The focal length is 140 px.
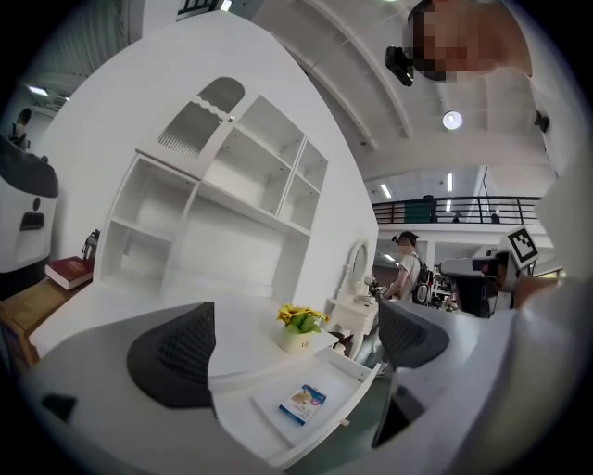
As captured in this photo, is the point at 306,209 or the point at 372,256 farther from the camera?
the point at 372,256

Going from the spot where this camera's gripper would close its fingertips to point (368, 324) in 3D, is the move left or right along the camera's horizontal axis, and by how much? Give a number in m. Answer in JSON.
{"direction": "right", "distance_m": 0.668}

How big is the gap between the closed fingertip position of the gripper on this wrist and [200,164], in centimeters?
62.0

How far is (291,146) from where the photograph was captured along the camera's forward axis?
0.91m

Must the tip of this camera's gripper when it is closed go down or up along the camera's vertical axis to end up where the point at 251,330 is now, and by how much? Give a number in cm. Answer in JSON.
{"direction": "down", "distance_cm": 31.7}

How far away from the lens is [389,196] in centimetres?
576.2

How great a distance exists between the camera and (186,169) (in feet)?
1.36

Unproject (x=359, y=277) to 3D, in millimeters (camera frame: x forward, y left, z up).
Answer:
(1882, -863, -604)

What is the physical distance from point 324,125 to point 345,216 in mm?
1095

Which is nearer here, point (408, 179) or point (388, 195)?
point (408, 179)

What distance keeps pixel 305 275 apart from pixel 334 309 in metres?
0.57

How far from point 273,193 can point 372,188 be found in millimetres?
6569

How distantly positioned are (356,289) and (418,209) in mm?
3412

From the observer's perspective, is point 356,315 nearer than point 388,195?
Yes

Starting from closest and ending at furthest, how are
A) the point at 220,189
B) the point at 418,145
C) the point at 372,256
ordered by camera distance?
the point at 220,189 → the point at 372,256 → the point at 418,145

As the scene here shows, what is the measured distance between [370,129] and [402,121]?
3.874 ft

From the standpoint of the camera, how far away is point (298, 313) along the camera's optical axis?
0.45 meters

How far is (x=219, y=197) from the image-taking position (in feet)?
2.02

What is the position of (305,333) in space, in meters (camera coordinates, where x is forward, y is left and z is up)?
(0.429, -0.018, -0.340)

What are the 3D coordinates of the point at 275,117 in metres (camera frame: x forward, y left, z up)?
(0.731, 0.157, 0.761)

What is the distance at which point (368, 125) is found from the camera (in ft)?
12.76

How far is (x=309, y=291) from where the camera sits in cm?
125.6

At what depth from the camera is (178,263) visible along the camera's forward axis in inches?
24.22

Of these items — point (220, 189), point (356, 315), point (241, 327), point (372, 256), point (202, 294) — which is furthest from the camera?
point (372, 256)

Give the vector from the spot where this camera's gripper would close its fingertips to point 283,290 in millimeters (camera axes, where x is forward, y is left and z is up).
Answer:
(821, 127, -329)

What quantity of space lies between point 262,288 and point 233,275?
0.778 feet

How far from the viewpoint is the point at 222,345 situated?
32.6 centimetres
